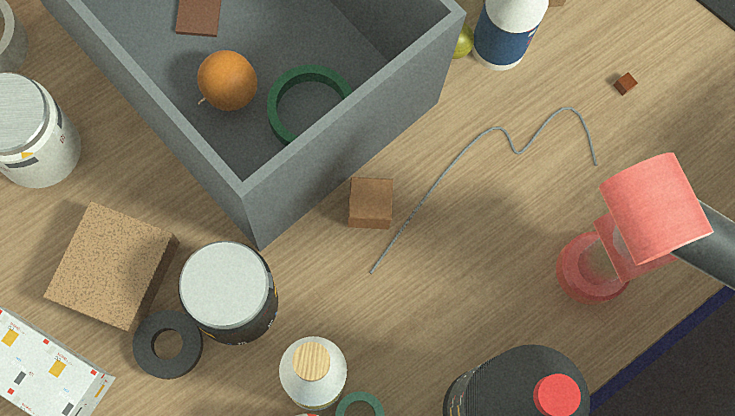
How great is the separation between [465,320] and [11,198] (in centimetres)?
50.1

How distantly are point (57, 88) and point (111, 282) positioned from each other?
0.801 feet

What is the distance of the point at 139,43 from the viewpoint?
1018 mm

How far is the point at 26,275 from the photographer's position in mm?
950

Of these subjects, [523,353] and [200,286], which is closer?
[523,353]

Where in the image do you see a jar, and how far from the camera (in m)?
[229,292], 0.832 m

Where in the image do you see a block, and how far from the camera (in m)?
(370, 203), 0.940 m

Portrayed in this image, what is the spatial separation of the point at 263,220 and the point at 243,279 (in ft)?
0.217

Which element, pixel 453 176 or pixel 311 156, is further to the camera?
pixel 453 176

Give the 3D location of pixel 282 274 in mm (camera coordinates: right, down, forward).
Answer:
(-90, 70, 962)

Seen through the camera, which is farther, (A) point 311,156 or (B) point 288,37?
(B) point 288,37

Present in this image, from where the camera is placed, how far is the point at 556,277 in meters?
0.974

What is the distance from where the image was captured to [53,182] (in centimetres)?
96.4

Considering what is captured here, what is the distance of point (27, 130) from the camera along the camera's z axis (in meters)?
0.865

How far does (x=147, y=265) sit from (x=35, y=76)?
0.881 feet

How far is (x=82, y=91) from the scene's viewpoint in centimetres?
100.4

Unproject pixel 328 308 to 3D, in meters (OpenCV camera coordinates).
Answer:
(-0.042, 0.106, 0.955)

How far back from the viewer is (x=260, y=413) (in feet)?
3.035

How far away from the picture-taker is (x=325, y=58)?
1.024 metres
